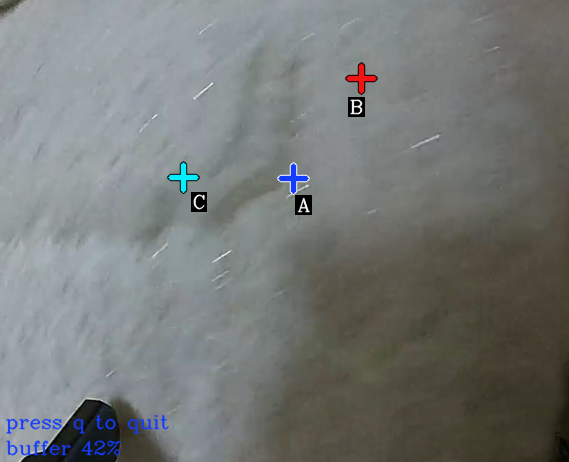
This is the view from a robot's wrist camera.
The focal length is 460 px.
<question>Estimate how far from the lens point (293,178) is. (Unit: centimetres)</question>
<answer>11.4 cm</answer>
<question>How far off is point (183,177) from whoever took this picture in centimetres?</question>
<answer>12.4 cm</answer>
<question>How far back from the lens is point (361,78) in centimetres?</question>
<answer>11.3 cm</answer>
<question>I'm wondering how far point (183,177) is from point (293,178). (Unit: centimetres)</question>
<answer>3.1 cm</answer>
